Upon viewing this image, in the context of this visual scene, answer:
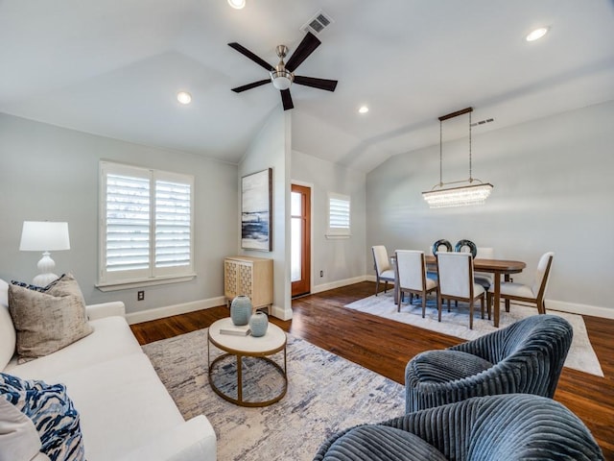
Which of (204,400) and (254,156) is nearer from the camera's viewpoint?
(204,400)

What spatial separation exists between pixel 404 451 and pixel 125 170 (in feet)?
12.9

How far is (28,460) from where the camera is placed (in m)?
0.63

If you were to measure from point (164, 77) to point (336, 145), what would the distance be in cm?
316

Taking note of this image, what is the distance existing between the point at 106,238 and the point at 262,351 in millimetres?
2705

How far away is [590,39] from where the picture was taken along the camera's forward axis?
2.50 meters

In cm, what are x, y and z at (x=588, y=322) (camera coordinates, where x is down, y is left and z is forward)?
(126, -387, 341)

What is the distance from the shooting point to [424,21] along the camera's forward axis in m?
2.30

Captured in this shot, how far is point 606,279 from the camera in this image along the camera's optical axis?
3570 millimetres

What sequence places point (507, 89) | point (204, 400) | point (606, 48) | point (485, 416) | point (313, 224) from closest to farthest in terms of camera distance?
point (485, 416) → point (204, 400) → point (606, 48) → point (507, 89) → point (313, 224)

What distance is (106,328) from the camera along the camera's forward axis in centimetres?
198

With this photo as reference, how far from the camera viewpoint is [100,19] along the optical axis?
6.71 feet

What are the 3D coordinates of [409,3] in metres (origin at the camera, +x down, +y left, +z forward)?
(-1.94, -0.88, 2.13)

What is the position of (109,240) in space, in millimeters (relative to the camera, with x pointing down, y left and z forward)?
(127, 2488, 3137)

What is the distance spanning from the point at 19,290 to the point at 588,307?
6454 mm

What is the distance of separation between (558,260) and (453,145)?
104 inches

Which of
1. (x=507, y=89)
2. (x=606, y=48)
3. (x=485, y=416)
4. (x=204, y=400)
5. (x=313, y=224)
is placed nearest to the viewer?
(x=485, y=416)

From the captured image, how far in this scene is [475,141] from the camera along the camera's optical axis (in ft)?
15.5

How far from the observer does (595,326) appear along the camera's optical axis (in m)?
3.28

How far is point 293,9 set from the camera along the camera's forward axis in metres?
2.14

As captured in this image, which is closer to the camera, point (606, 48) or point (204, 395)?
point (204, 395)

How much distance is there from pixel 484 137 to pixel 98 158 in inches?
243

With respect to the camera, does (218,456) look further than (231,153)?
No
